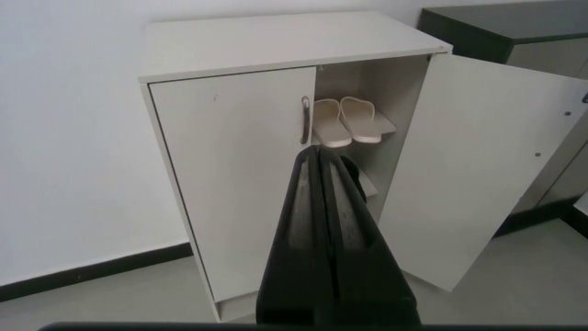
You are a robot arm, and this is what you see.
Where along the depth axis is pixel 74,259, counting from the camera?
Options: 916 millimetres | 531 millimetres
916 millimetres
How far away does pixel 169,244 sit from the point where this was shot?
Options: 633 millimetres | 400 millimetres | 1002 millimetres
1002 millimetres
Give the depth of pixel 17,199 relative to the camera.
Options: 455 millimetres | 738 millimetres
738 millimetres
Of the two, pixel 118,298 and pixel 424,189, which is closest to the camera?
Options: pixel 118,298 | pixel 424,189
pixel 424,189
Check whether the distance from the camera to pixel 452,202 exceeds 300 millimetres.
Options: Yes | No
Yes
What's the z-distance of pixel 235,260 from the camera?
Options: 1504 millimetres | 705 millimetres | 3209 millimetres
705 millimetres
